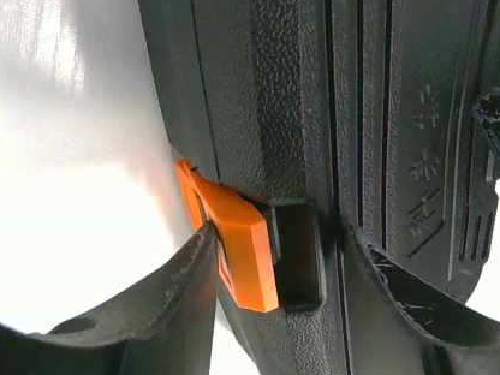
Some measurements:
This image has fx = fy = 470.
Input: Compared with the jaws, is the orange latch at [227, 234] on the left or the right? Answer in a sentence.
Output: The side of the gripper that the orange latch at [227, 234] is on is the left.
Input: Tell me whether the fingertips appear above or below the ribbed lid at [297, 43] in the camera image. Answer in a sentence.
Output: In the camera image, the fingertips are below the ribbed lid at [297, 43].
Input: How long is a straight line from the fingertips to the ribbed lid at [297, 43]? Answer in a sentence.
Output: The ribbed lid at [297, 43] is located 6.1 cm from the end effector's fingertips.
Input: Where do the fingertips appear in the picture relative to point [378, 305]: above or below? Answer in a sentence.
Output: The fingertips appear above point [378, 305] in the picture.
